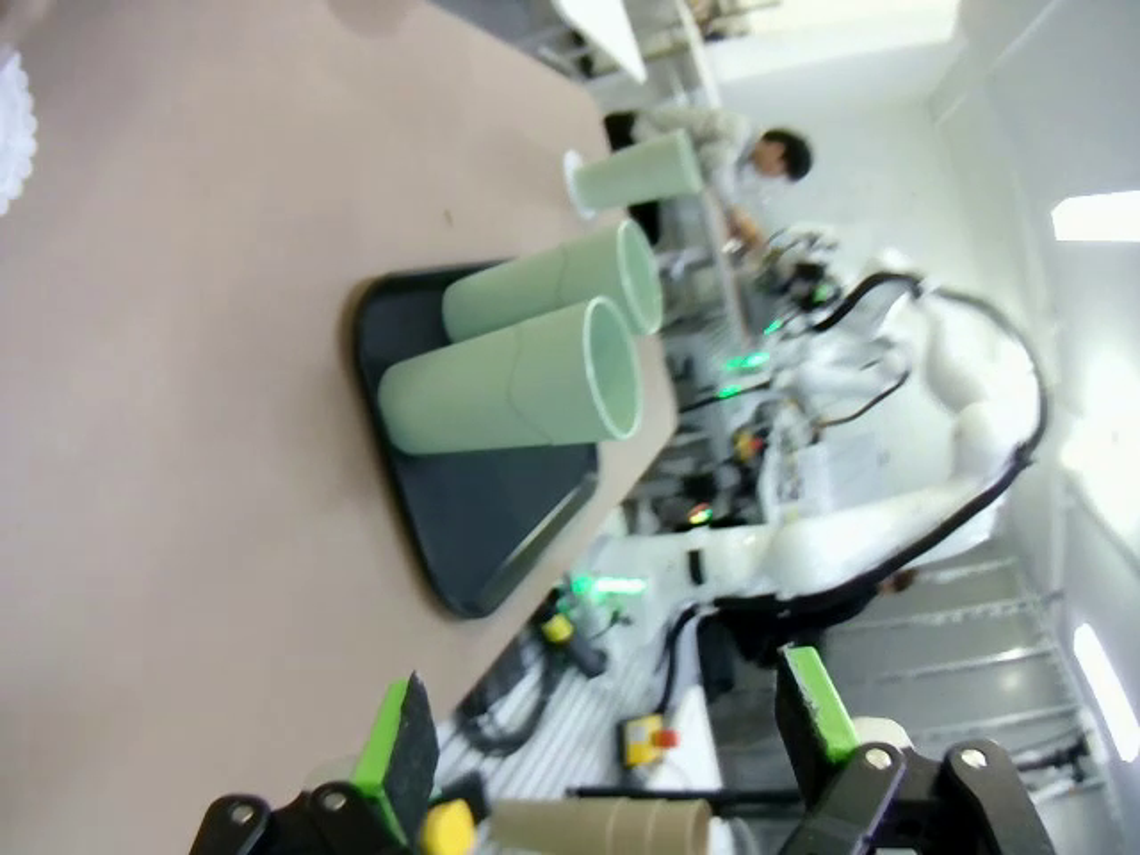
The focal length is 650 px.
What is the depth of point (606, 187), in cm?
81.6
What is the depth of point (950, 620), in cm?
381.0
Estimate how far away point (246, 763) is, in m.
0.278
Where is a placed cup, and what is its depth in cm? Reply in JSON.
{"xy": [611, 262], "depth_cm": 43.0}
